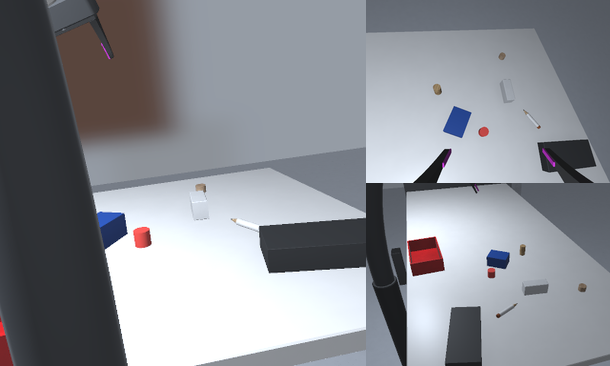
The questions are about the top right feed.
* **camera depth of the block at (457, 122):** 16.3 inches
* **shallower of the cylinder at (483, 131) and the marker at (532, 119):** the cylinder
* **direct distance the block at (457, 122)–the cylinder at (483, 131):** 3.7 inches
